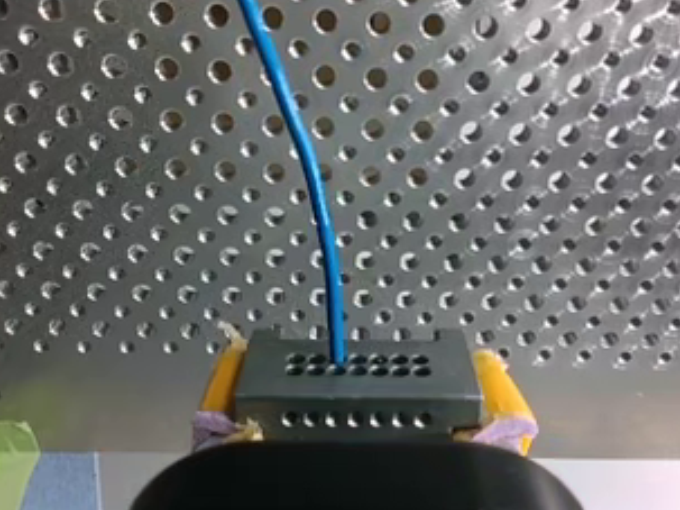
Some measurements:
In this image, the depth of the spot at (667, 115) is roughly 27.4 centimetres.
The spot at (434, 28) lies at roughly 25.9 centimetres from the camera.
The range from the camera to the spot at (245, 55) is 26.0 centimetres.
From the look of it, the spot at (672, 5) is 25.5 centimetres from the camera.
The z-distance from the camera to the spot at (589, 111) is 27.2 centimetres.
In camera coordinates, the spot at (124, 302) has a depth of 31.0 centimetres.
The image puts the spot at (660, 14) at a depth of 25.6 centimetres.
